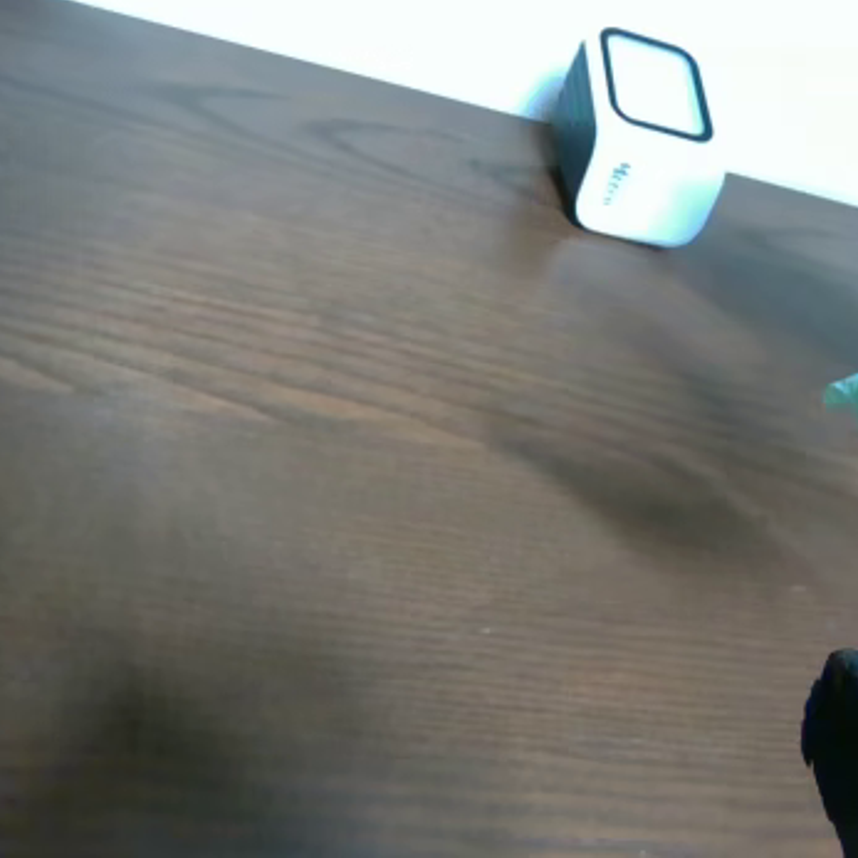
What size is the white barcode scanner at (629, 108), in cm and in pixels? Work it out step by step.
Physical size ~ 13.7 cm
Edge pixels: (613, 28), (656, 243)
Size in pixels = sqrt((656 - 613)**2 + (243 - 28)**2) = 219 px
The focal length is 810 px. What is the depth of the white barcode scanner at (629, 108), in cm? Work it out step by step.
Distance from the camera = focal length * physical size / size in pixels = 810 * 13.7 / 219 = 50.7 cm
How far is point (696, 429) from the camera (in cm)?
38.4
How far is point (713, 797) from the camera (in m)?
0.250
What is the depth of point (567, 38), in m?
0.554
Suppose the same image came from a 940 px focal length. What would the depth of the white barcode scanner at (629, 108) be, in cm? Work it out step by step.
Distance from the camera = focal length * physical size / size in pixels = 940 * 13.7 / 219 = 58.8 cm
